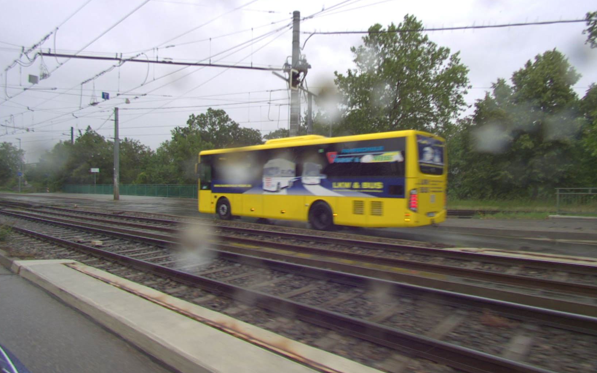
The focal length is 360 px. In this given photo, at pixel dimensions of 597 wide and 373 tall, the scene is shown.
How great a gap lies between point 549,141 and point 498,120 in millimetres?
3748

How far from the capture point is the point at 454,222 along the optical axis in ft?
30.3

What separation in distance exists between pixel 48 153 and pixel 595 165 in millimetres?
83334

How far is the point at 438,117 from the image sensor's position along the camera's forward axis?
30114mm

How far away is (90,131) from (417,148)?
64955 millimetres

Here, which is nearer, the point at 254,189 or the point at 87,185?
the point at 254,189

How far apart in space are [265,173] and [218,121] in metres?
55.7

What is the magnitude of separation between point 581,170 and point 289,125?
2333cm

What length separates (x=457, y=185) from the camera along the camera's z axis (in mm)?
9325

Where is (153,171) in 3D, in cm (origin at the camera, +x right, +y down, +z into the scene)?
(-2277, -227, 5709)

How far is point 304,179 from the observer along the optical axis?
12413 mm

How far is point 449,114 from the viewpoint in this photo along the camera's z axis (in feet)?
103

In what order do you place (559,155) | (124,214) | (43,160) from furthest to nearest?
(43,160) > (559,155) > (124,214)

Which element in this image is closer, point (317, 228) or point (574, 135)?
point (317, 228)

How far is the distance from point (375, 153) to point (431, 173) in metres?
1.73

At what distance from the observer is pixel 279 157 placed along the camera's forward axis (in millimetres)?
13381

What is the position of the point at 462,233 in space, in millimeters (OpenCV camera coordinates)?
(4153, 1148, 9204)

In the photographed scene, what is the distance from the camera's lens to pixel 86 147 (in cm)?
5649

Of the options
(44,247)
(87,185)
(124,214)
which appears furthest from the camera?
(87,185)

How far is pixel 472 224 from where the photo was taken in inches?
395

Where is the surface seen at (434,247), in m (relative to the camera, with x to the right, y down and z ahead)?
(3.20, 1.40, 8.58)

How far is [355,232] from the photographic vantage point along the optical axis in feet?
36.3

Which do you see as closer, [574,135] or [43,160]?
[574,135]
